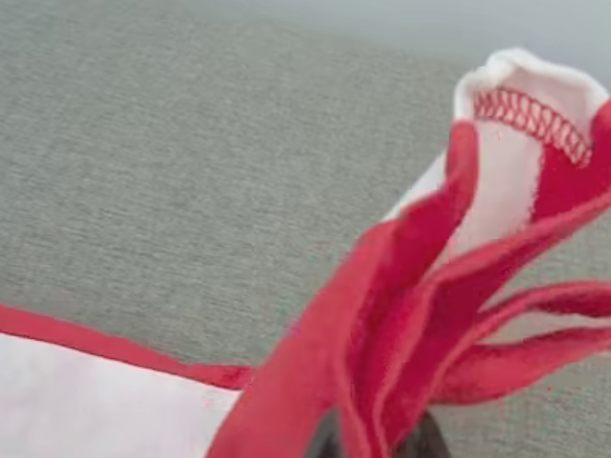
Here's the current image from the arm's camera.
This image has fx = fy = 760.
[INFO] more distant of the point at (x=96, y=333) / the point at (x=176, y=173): The point at (x=176, y=173).
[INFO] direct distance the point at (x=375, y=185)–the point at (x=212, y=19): 11.7 centimeters.
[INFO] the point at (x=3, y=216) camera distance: 27.5 centimeters.
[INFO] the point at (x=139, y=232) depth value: 27.3 centimeters.
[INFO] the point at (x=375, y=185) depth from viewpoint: 29.2 centimeters.
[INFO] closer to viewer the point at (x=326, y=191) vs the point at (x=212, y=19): The point at (x=326, y=191).
